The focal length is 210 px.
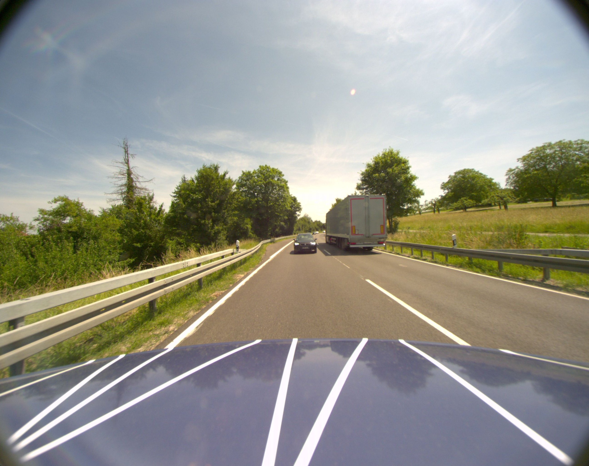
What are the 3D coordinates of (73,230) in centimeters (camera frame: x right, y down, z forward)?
(-1234, -29, 1146)

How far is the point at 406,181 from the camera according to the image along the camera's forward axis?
23239 mm

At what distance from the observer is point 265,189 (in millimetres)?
39469

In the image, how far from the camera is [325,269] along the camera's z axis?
937 centimetres

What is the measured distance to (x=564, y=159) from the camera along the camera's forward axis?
121ft

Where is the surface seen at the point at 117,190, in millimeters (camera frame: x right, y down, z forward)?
(-21214, -5326, 24667)

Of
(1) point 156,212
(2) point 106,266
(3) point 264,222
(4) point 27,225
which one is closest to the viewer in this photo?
(2) point 106,266

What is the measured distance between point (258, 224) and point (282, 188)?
8.08 meters

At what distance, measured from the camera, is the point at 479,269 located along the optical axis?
26.1 ft

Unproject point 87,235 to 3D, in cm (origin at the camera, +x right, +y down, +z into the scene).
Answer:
(-1275, 1, 1269)

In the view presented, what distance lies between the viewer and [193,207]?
664 inches

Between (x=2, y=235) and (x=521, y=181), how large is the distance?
6722 cm

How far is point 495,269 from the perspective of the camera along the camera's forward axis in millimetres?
7648

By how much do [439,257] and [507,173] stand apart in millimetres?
50790

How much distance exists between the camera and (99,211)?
22143mm

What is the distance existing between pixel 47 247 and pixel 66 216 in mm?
2401

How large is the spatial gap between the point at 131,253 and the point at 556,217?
124ft

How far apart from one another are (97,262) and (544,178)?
211 ft

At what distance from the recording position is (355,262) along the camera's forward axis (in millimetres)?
11238

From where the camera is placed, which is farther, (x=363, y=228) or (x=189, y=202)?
(x=189, y=202)

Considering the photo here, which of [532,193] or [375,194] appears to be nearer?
[375,194]

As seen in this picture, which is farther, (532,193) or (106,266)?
(532,193)

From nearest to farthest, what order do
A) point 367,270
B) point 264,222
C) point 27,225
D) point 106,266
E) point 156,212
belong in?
point 367,270, point 106,266, point 27,225, point 156,212, point 264,222
